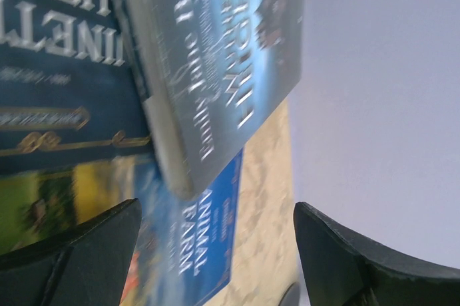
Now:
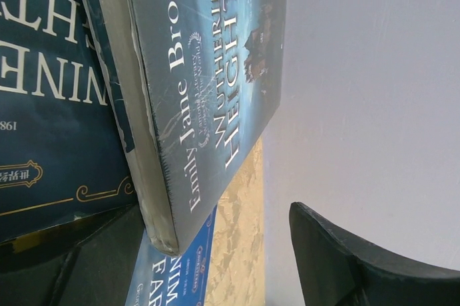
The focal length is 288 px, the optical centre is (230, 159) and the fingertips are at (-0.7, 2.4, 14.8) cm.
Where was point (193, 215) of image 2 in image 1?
[204, 164]
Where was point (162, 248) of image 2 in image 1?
[180, 192]
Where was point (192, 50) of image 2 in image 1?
[200, 7]
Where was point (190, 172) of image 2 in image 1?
[199, 122]
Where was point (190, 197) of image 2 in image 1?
[201, 146]
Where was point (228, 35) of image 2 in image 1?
[241, 0]
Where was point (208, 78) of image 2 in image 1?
[217, 36]
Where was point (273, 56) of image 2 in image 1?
[290, 28]
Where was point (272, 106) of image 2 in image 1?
[292, 78]
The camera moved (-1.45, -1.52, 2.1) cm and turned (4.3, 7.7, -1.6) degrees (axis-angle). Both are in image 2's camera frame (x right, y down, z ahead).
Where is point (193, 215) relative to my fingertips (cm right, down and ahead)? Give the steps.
Match in image 1: (204, 164)
Lens distortion: small
Without the rotation = (204, 164) rotated by (-4.3, -7.7, 1.6) degrees = (164, 185)
Disparity in y = 185 - 215 = -30 px
Pixels from centre = 185 - 159 = 26 px
Depth = (focal length * move down - pixels from centre * move ahead) / disparity = (288 * (-1.52) - 26 * 2.1) / (-30) = (-437.76 - 54.6) / (-30) = -492.36 / (-30) = 16.4 cm
Right of the camera = (x - centre x) * depth / focal length = (193 - 230) * 16.4 / 288 = -2.1 cm
Down from the camera = (y - centre y) * depth / focal length = (215 - 159) * 16.4 / 288 = 3.2 cm
Offset = (right, down, depth) - fingertips = (-2.1, 3.2, 16.4) - (-0.7, 2.4, 14.8) = (-1.4, 0.8, 1.6) cm
If I closed now, would that point be between the fingertips? maybe
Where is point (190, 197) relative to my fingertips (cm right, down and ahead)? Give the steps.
Match in image 1: (201, 146)
Lens distortion: small
Without the rotation = (201, 146) rotated by (-4.3, -7.7, 1.6) degrees = (161, 166)
Disparity in y = 166 - 197 = -31 px
Pixels from centre = 166 - 159 = 7 px
Depth = (focal length * move down - pixels from centre * move ahead) / disparity = (288 * (-1.52) - 7 * 2.1) / (-31) = (-437.76 - 14.7) / (-31) = -452.46 / (-31) = 14.6 cm
Right of the camera = (x - centre x) * depth / focal length = (190 - 230) * 14.6 / 288 = -2.0 cm
Down from the camera = (y - centre y) * depth / focal length = (197 - 159) * 14.6 / 288 = 1.9 cm
Offset = (right, down, depth) - fingertips = (-2.0, 1.9, 14.6) - (-0.7, 2.4, 14.8) = (-1.3, -0.5, -0.2) cm
If I closed now, would that point be between the fingertips? yes
